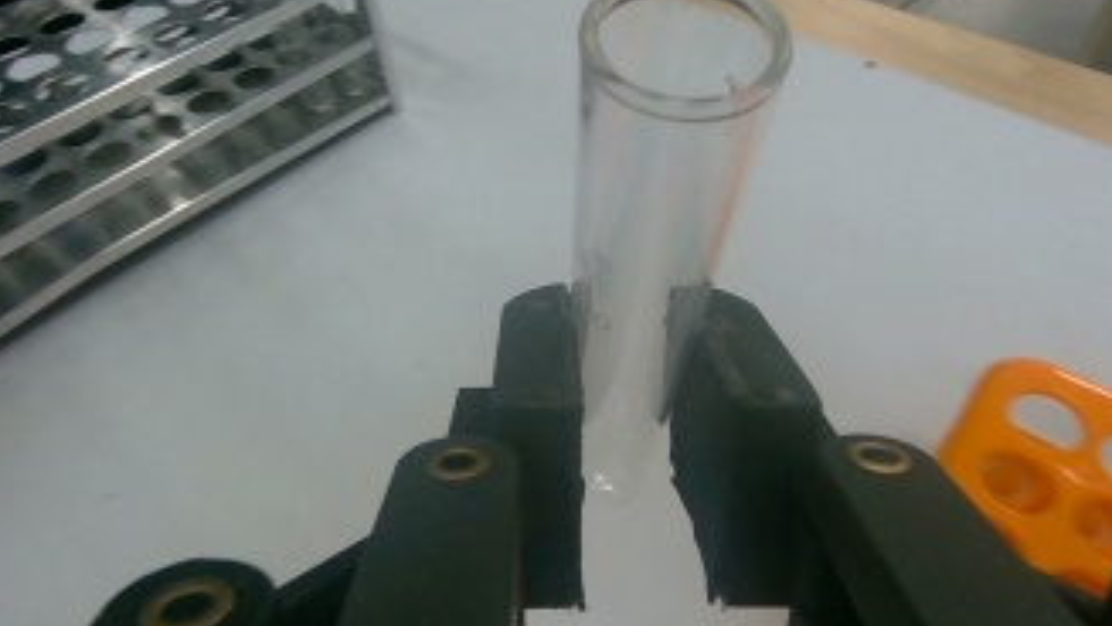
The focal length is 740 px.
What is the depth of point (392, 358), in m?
0.278
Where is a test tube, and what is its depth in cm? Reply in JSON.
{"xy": [685, 32], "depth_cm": 6.9}
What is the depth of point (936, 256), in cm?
29.4
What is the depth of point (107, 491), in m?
0.248
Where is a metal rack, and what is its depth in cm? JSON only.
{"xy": [86, 110], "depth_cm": 26.8}
